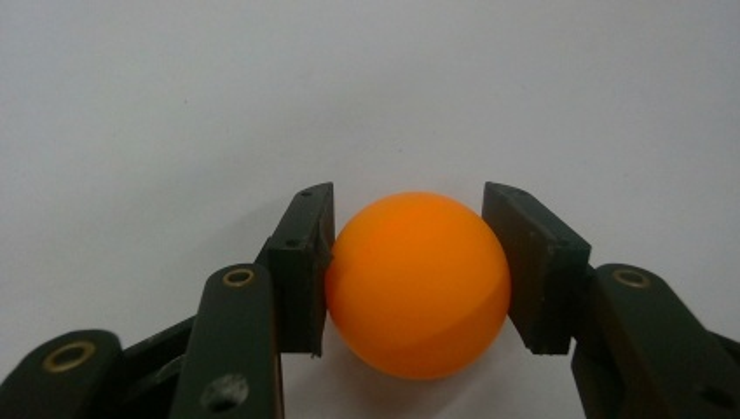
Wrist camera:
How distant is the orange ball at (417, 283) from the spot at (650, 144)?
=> about 5.1 in
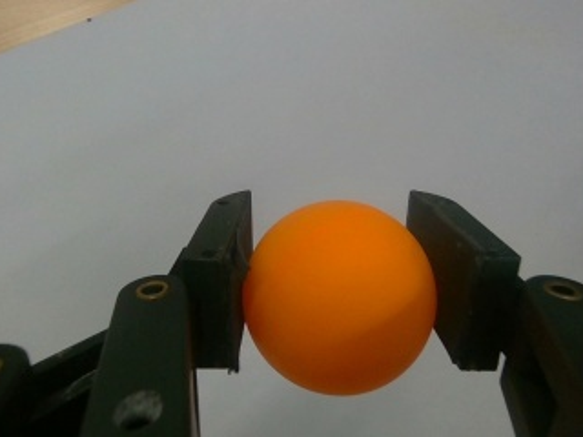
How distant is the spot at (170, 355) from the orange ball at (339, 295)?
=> about 1.3 in
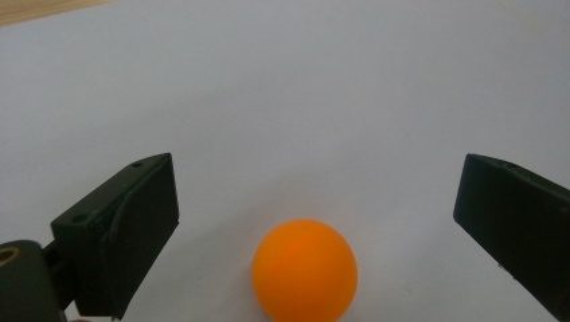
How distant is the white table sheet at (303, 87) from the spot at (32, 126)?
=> about 6.0 in
